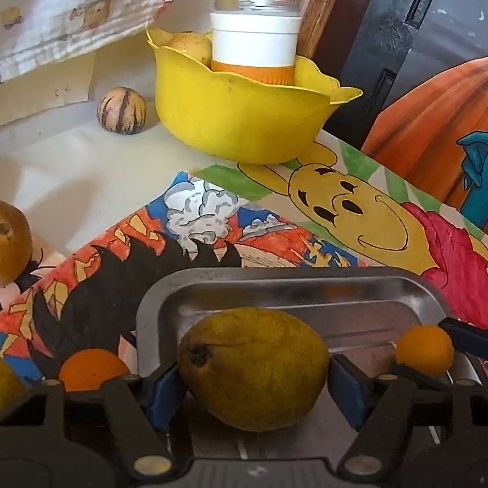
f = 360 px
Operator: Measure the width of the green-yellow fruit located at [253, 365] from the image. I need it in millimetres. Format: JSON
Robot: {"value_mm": 58}
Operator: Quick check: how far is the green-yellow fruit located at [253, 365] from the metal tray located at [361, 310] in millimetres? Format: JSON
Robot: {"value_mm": 127}
